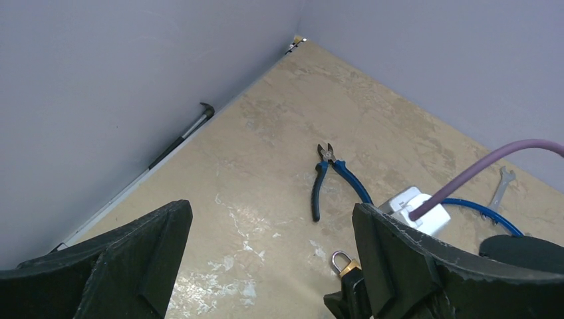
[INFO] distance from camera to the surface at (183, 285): 382 mm
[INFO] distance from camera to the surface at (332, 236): 462 mm
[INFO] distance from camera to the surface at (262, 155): 514 mm
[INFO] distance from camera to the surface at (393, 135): 609 mm
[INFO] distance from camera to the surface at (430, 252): 82 mm
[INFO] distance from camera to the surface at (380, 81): 695 mm
